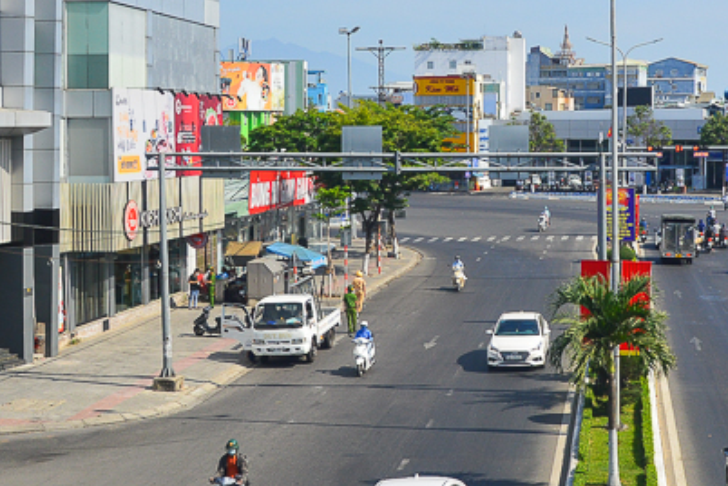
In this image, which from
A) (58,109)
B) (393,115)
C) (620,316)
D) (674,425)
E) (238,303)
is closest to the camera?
(620,316)

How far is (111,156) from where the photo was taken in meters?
37.9

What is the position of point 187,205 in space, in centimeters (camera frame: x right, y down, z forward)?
(-595, -130, 4241)

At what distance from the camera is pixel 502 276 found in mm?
51529

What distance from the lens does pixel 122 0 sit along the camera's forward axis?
3803 centimetres

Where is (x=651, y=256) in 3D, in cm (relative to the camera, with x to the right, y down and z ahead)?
(1411, 69, 5782)

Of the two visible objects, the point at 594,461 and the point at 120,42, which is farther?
the point at 120,42

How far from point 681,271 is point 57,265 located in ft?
95.4

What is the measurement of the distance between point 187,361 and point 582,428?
13993 millimetres

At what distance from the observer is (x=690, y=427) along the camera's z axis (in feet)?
80.5

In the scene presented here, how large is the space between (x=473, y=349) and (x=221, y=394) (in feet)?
26.6

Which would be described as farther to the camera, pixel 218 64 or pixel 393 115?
pixel 393 115

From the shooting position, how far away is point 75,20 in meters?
37.4

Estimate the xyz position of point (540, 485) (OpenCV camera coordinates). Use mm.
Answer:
(3047, 4160, 20557)

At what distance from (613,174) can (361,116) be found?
39.0 m

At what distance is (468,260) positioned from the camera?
5898 centimetres

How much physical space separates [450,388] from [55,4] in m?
15.7

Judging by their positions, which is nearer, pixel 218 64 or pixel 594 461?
pixel 594 461

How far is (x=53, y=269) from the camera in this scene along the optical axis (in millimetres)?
35106

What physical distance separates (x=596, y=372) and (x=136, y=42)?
2330cm

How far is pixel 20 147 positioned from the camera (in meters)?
34.3

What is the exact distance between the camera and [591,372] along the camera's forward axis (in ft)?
68.5

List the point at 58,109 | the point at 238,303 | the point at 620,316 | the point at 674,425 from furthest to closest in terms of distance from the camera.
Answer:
the point at 238,303, the point at 58,109, the point at 674,425, the point at 620,316
